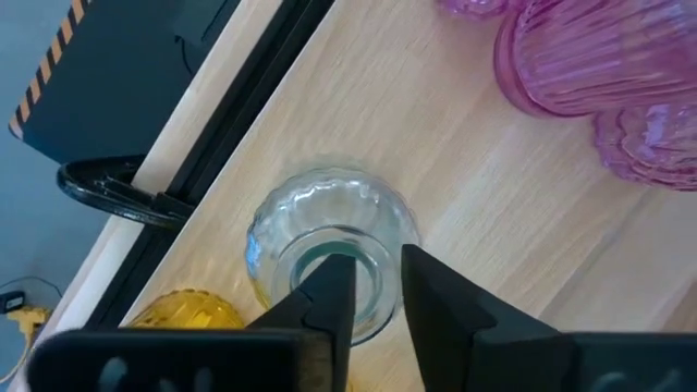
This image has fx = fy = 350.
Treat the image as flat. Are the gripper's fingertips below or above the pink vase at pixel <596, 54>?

In the image, the gripper's fingertips are below the pink vase at pixel <596, 54>.

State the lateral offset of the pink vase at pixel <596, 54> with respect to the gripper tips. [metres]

Maybe 0.075 m right.

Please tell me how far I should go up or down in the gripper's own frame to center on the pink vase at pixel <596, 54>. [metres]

Move 0.061 m up.

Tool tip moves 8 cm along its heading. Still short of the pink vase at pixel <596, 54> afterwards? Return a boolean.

False

